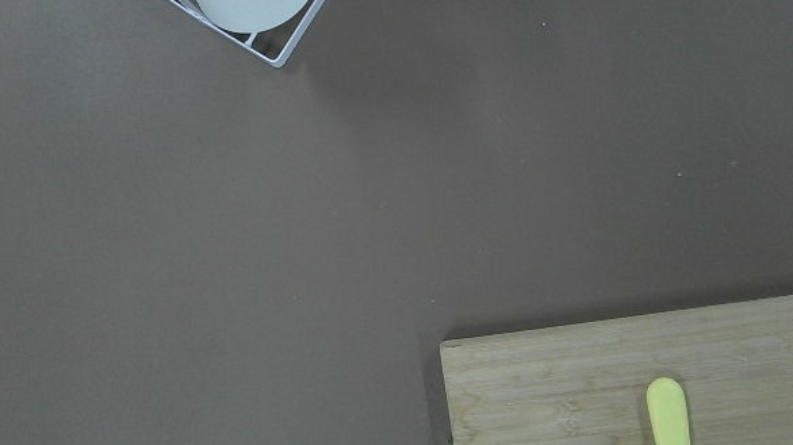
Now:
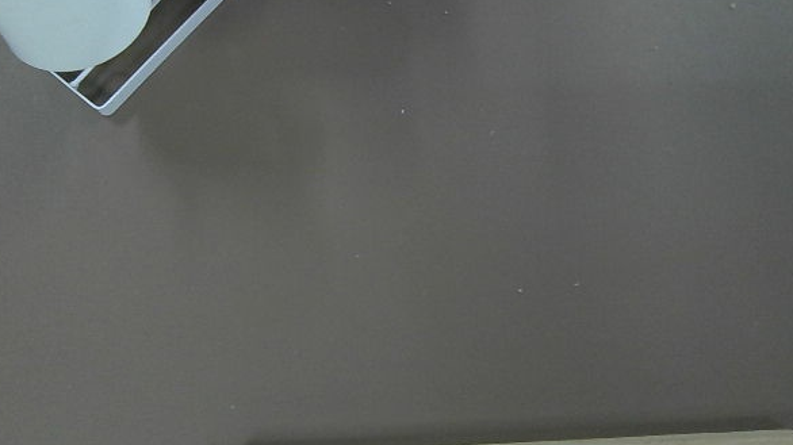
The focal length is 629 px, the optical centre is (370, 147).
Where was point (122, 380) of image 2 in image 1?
[334, 289]
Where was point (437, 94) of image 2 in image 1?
[574, 2]
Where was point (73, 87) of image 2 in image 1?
[248, 45]
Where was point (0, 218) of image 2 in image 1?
[209, 167]
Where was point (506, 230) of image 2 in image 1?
[658, 120]
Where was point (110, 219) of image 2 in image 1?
[299, 157]
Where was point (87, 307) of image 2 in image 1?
[294, 232]
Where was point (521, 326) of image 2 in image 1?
[683, 206]
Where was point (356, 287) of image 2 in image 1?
[524, 189]
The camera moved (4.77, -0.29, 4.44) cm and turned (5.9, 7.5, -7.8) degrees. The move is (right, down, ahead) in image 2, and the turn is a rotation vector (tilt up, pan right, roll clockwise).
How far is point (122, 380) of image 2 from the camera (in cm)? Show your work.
Match in image 1: (334, 289)
Lens distortion: small
Without the rotation = (334, 289) rotated by (-5.9, -7.5, 7.8) degrees = (224, 350)
Parallax in x = 224 − 122 = 102 px
Pixels from centre = 224 − 370 = -146 px
Depth = (focal length × move right − pixels from centre × move ahead) / parallax = (629 × 4.77 − (-146) × 4.44) / 102 = (3000.33 − (-648.24)) / 102 = 3648.57 / 102 = 35.8 cm
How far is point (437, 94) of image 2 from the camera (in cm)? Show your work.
Match in image 1: (574, 2)
Lens distortion: small
Without the rotation = (574, 2) rotated by (-5.9, -7.5, 7.8) degrees = (496, 94)
Parallax in x = 496 − 437 = 59 px
Pixels from centre = 496 − 370 = 126 px
Depth = (focal length × move right − pixels from centre × move ahead) / parallax = (629 × 4.77 − 126 × 4.44) / 59 = (3000.33 − 559.44) / 59 = 2440.89 / 59 = 41.4 cm
